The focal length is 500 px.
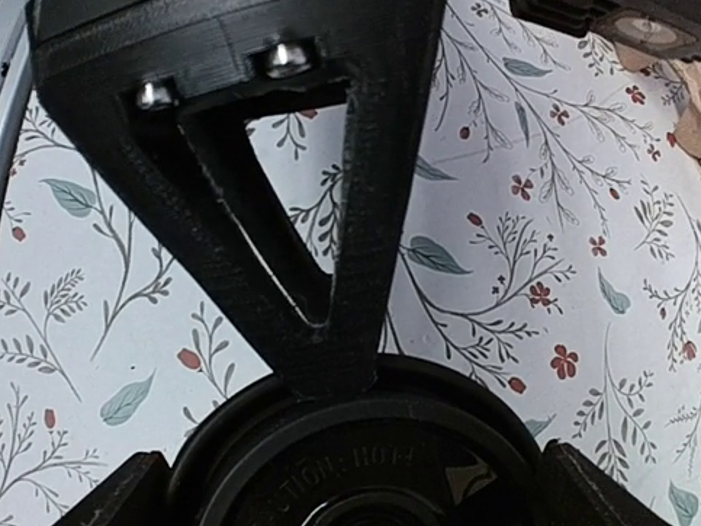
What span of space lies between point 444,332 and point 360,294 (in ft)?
0.47

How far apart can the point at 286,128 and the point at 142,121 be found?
173 millimetres

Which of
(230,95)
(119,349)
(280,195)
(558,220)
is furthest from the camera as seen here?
(558,220)

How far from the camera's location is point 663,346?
0.780 ft

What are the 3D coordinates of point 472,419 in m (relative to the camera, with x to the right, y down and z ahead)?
(0.023, 0.030, 0.090)

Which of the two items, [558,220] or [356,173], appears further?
[558,220]

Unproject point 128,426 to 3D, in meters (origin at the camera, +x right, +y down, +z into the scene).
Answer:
(-0.093, 0.070, 0.186)

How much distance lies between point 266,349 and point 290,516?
3.1 centimetres

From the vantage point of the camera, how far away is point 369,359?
0.09m

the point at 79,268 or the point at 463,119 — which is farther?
the point at 463,119

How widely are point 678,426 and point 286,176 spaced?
9.93 inches

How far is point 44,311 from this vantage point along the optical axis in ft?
0.63

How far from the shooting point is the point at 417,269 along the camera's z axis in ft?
0.74

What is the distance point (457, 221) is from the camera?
23.7 centimetres

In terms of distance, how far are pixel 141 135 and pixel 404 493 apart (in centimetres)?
7.5

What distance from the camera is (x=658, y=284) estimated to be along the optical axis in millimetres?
248

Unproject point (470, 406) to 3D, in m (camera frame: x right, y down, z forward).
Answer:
(0.024, 0.029, 0.096)

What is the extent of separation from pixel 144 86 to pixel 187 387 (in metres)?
0.16

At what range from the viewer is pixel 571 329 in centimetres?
23.1

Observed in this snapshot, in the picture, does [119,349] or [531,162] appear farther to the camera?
[531,162]

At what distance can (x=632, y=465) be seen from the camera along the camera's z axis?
0.708 feet

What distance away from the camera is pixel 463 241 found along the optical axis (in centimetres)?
23.5

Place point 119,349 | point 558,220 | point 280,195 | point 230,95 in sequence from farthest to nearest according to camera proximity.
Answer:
1. point 558,220
2. point 280,195
3. point 119,349
4. point 230,95
